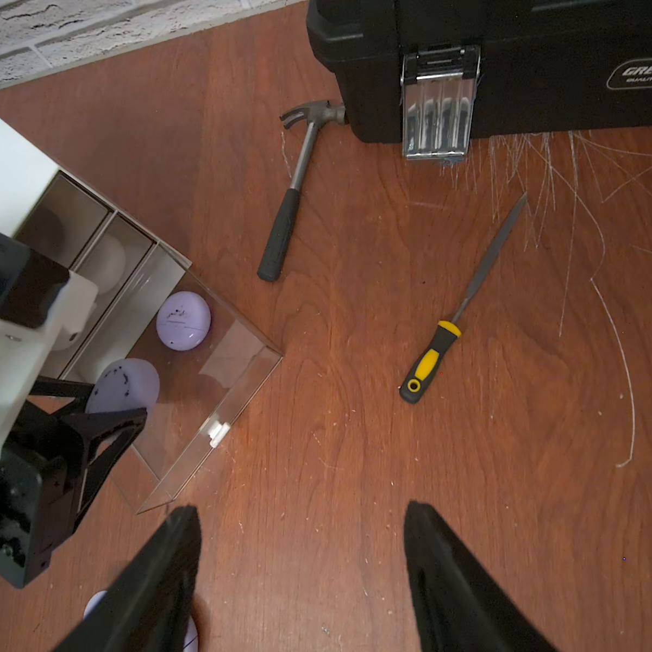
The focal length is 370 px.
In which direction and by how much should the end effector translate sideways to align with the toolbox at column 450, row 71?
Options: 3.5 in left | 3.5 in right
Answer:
3.5 in right
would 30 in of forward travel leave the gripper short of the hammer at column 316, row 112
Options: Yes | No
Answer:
No
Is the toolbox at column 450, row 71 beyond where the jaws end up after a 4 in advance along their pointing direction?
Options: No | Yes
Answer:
Yes
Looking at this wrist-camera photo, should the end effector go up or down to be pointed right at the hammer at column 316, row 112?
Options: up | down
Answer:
up
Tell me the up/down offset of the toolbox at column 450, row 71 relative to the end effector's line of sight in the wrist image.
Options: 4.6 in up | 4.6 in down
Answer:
4.6 in up
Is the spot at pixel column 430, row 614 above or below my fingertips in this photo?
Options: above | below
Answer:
below
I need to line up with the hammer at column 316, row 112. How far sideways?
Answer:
0.3 in right
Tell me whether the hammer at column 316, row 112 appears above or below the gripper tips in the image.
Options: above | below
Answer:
above
